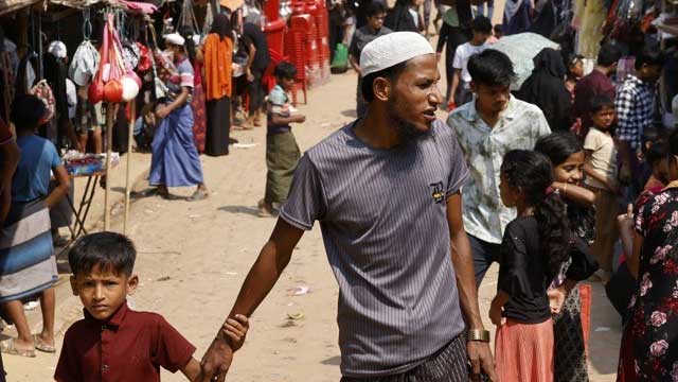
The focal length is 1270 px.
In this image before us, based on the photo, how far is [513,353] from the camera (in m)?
5.54

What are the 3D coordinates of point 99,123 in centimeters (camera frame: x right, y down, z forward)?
(-265, -74, 1399)

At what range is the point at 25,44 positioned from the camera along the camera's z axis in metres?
10.1

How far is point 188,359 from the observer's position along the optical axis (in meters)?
4.15

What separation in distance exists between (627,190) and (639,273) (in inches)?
181

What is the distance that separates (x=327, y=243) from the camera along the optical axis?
412 centimetres

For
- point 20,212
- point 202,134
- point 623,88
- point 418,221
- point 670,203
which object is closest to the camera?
point 418,221

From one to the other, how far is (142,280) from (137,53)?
2709 millimetres

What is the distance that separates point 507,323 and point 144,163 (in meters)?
9.95

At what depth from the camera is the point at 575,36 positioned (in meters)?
15.4

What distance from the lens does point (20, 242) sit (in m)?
7.42

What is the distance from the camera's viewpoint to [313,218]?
4074mm

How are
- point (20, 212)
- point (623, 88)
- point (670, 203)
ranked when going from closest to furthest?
1. point (670, 203)
2. point (20, 212)
3. point (623, 88)

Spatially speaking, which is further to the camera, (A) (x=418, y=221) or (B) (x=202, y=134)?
(B) (x=202, y=134)

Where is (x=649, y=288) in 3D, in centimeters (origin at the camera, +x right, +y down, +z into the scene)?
(120, 37, 489)

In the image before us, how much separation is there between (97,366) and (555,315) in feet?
7.85

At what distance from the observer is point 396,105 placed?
4035 millimetres

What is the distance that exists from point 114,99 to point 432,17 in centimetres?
2080

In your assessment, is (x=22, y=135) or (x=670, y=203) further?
(x=22, y=135)

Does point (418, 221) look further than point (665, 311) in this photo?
No

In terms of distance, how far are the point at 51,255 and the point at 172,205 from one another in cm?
534

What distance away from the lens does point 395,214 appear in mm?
4008

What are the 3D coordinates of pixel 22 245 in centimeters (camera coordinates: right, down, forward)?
(-185, 32, 743)
